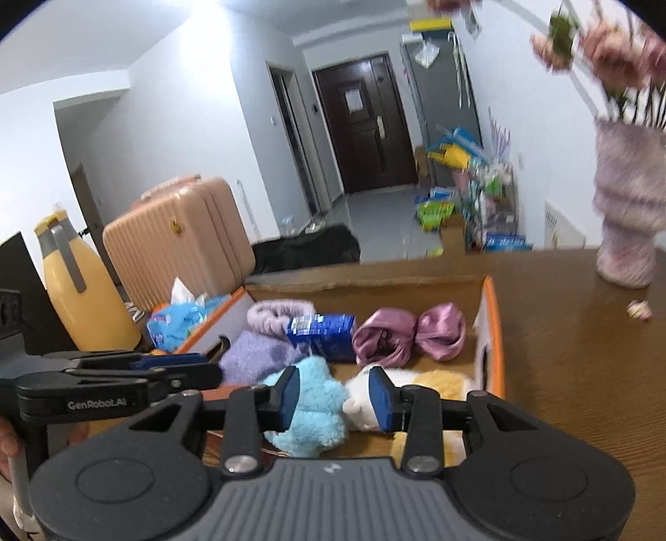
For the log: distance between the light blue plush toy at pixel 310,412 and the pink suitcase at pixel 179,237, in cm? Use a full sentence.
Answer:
The 3D distance between the light blue plush toy at pixel 310,412 and the pink suitcase at pixel 179,237 comes to 40.3cm.
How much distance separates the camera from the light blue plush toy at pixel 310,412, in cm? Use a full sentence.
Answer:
The camera is separated from the light blue plush toy at pixel 310,412 by 24.2cm.
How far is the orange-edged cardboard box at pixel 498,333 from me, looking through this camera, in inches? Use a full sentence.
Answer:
Looking through the camera, the orange-edged cardboard box at pixel 498,333 is about 9.0in away.
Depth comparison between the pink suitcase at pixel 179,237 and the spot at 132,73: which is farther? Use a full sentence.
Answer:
Of the pair the pink suitcase at pixel 179,237 and the spot at 132,73, the one farther out is the spot at 132,73.
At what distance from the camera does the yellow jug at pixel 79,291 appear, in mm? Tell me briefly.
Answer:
The yellow jug at pixel 79,291 sits 405mm from the camera.
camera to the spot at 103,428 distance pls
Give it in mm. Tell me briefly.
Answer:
The spot at 103,428 sits 331mm from the camera.
